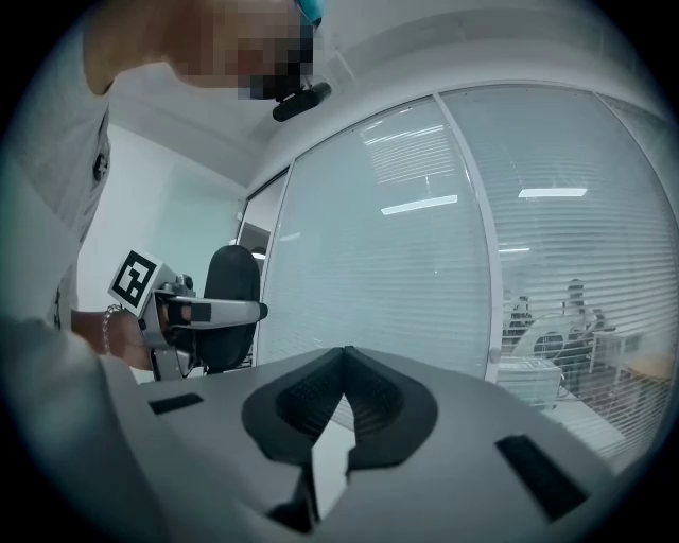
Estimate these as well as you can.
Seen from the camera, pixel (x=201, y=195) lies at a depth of 1294 mm.
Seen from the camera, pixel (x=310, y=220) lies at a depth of 857 mm.
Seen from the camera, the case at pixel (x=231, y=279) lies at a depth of 178 mm.
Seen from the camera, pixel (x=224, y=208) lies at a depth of 1508 mm.
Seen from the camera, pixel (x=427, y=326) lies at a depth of 436 mm.
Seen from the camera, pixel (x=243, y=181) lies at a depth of 1698 mm.
